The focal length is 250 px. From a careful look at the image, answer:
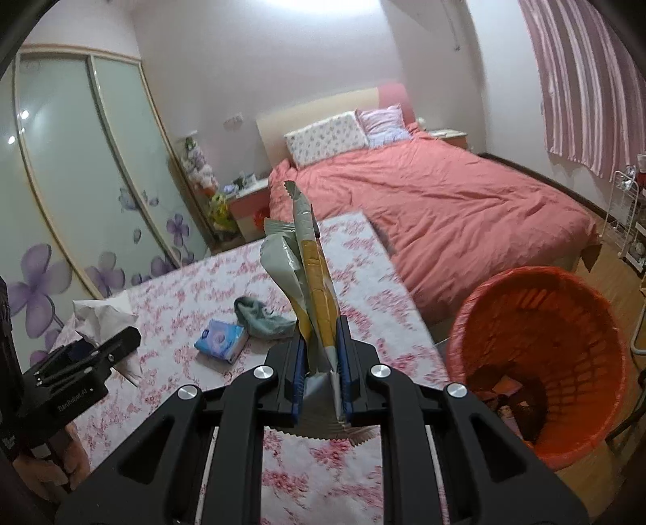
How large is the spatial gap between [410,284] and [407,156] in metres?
1.300

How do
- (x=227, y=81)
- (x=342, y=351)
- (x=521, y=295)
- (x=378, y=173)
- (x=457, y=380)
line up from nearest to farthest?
(x=342, y=351) < (x=457, y=380) < (x=521, y=295) < (x=378, y=173) < (x=227, y=81)

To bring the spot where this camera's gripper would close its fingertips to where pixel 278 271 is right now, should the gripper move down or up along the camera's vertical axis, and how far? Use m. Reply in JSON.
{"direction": "up", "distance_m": 0.032}

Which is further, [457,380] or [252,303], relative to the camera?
[252,303]

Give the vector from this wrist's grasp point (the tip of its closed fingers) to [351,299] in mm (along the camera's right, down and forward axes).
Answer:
(36, 12, 198)

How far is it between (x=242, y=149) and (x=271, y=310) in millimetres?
2186

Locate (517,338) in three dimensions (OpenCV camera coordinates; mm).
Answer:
(336, 130, 319)

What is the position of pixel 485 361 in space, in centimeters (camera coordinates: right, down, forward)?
(30.6, 18.4, 36.8)

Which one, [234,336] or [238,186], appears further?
[238,186]

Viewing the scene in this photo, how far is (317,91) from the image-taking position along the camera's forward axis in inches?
74.90

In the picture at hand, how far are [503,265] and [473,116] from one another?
8.541 ft

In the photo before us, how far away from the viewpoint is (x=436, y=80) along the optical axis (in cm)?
190.9

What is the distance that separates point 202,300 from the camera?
421mm

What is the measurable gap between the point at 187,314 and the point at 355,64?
2.464 metres

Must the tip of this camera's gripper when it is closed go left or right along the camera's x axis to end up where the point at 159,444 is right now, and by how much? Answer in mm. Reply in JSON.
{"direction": "left", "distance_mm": 45}

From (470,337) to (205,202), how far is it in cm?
243.2

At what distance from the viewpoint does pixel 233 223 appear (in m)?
2.260

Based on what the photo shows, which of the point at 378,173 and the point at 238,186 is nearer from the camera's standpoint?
the point at 378,173

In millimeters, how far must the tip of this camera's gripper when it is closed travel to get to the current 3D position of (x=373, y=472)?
148

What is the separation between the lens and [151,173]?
1553mm

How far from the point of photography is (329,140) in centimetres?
193.4

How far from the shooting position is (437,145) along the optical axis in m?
1.648

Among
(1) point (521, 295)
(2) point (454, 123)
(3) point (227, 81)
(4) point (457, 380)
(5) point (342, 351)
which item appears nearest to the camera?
(5) point (342, 351)

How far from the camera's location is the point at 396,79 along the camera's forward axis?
6.211 ft

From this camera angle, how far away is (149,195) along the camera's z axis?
1505mm

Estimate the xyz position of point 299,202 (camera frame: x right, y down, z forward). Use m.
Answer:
(-0.013, -0.034, 0.138)

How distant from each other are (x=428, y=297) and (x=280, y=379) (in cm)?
63.1
